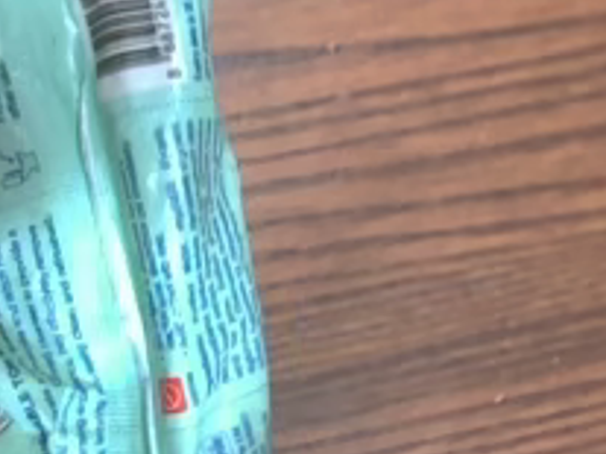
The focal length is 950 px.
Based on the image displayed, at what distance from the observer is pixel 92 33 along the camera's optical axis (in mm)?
137

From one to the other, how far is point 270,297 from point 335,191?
0.074 feet

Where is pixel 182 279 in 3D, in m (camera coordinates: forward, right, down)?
(0.139, -0.018, 0.008)

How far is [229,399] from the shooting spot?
146 mm

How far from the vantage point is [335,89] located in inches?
6.86

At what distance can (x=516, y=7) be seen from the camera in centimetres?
18.2

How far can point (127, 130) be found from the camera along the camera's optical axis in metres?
0.137

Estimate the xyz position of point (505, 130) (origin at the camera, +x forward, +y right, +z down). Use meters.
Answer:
(0.186, 0.036, -0.018)

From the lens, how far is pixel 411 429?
190 millimetres

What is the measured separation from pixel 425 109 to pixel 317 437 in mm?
64

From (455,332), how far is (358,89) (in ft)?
0.165

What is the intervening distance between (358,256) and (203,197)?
0.047 metres

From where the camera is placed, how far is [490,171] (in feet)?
0.610

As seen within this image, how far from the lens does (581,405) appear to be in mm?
200

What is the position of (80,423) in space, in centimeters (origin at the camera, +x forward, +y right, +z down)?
(13.6, -3.3, 2.9)

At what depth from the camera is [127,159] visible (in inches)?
5.40
